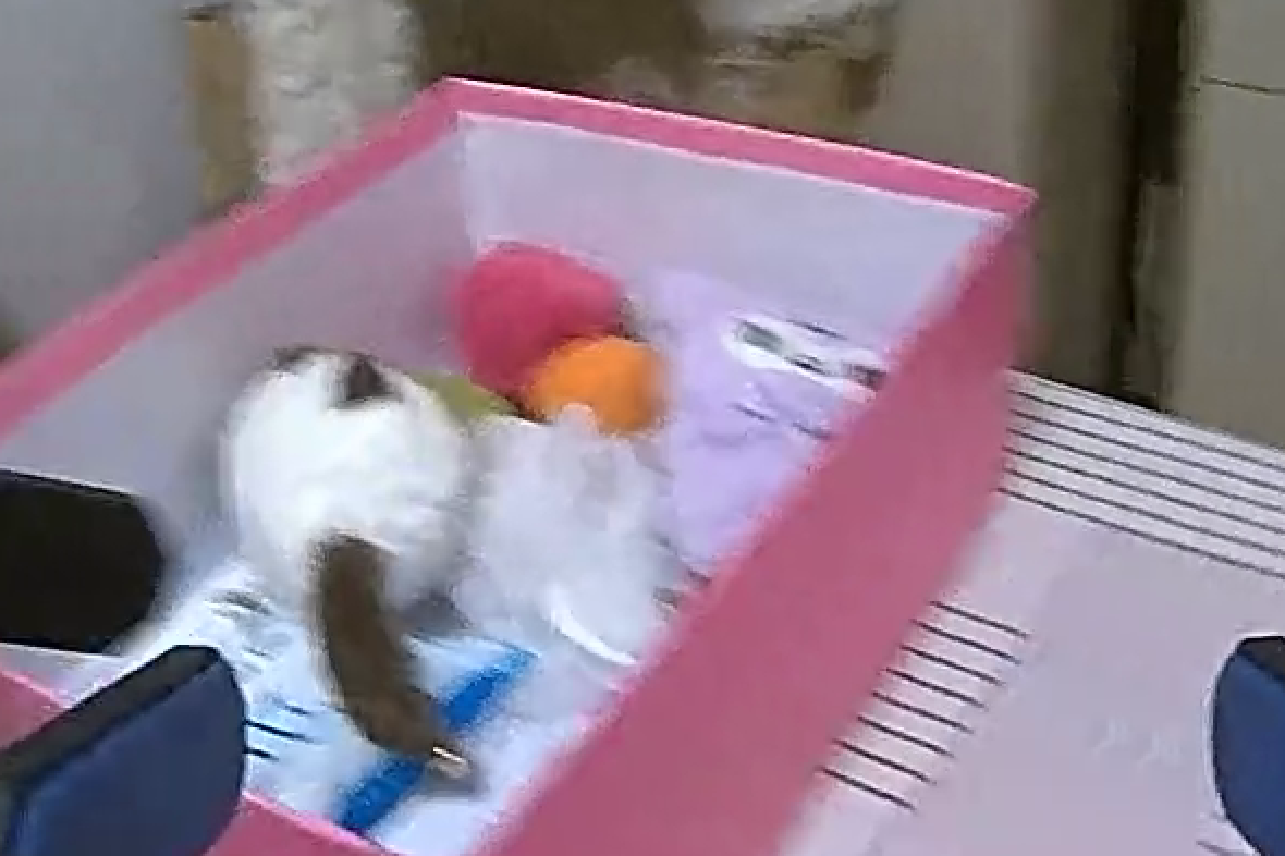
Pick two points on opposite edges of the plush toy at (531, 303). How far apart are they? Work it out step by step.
True size ≈ 5.0 cm
Opposite edges: (461, 348), (590, 267)
Size in pixels = √((590 - 461)² + (348 - 267)²) = 152 px
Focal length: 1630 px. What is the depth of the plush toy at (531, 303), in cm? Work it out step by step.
Depth = focal length · true size / size in pixels = 1630 · 5.0 / 152 = 53.6 cm
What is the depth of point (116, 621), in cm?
15.8
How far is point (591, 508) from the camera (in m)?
0.417
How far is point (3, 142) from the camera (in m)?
1.429
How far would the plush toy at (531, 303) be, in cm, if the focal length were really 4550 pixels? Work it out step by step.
Depth = focal length · true size / size in pixels = 4550 · 5.0 / 152 = 149.7 cm
